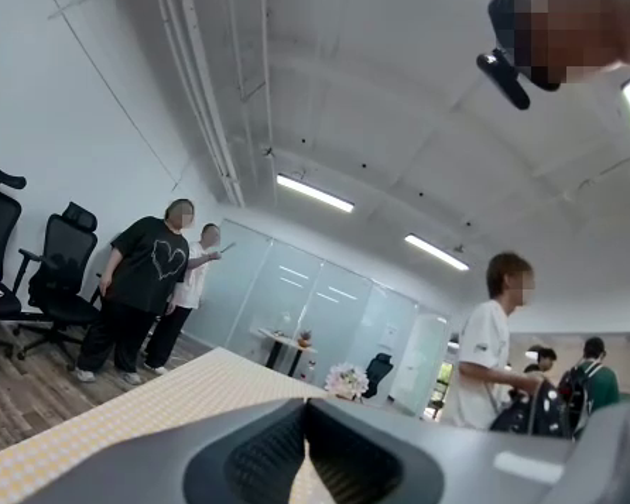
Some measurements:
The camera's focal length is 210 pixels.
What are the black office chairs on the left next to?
The person in the black heart T-shirt
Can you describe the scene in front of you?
I'm in a bright office-like room with a white ceiling, glass partitions and a wooden floor. Two people stand on the left near black office chairs, and a few more people are on the right with bags. A checked surface stretches out beyond my dark gripper.
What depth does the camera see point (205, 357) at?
About 2 ft.
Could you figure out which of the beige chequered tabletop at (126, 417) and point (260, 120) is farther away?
Point (260, 120).
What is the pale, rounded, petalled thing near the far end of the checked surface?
A bunch of flowers
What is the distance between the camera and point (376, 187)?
About 11 ft.
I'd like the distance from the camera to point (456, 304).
About 13 ft.
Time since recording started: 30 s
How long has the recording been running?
30 seconds
